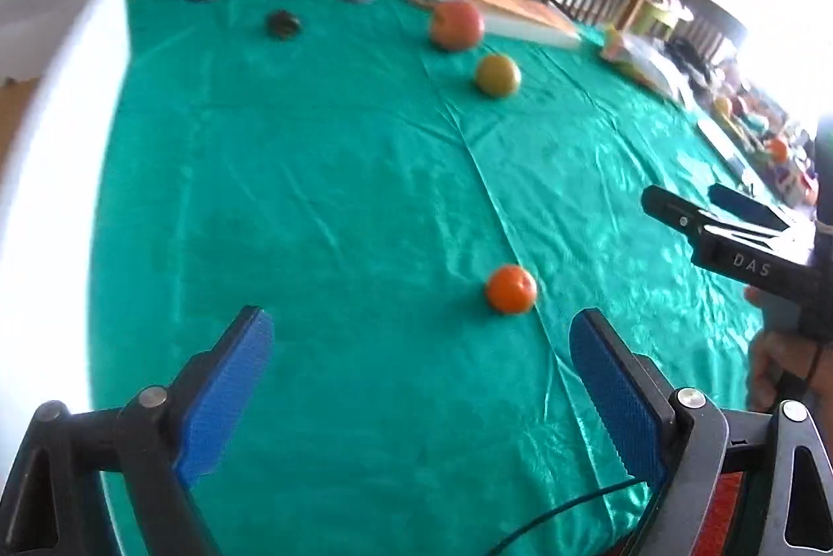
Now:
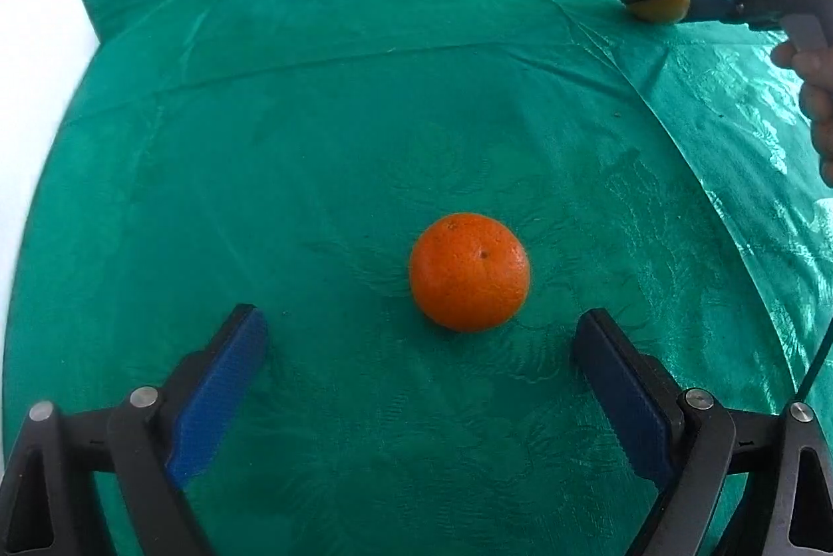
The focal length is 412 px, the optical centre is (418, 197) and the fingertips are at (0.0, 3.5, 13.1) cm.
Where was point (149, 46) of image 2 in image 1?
[175, 71]
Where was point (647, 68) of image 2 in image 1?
[480, 128]
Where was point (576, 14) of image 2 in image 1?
[444, 91]
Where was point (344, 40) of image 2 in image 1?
[306, 92]
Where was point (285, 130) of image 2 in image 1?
[274, 144]
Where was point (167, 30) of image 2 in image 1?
[187, 60]
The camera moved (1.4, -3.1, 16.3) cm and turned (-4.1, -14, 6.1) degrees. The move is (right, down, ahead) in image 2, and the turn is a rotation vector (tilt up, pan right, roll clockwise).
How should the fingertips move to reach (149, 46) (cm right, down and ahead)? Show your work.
In image 1: (175, 71)
Lens distortion: noticeable, but triangulation still works here
Corrected for the turn = (175, 71) rotated by (4.1, 14, -6.1) degrees = (280, 73)
Shift in x = 280 - 149 = 131 px
Pixels from centre = 280 - 418 = -138 px
Depth = (focal length * move right - pixels from centre * move ahead) / shift = (412 * 1.4 - (-138) * 16.3) / 131 = (576.8 - (-2249.4)) / 131 = 2826.2 / 131 = 21.6 cm
Right of the camera ~ -17.8 cm
Down from the camera ~ -10.0 cm
Offset = (right, down, depth) - fingertips = (-17.8, -10.0, 21.6) - (0.0, 3.5, 13.1) = (-17.8, -13.5, 8.5) cm
Is that point where the fingertips would close? no
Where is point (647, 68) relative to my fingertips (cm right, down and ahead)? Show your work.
In image 1: (480, 128)
Lens distortion: too large to triangulate
Depth ~ 19.8 cm
Right of the camera ~ 12.9 cm
Down from the camera ~ -7.3 cm
Offset = (right, down, depth) - fingertips = (12.9, -7.3, 19.8) - (0.0, 3.5, 13.1) = (12.9, -10.8, 6.7) cm
Is that point where the fingertips would close? no
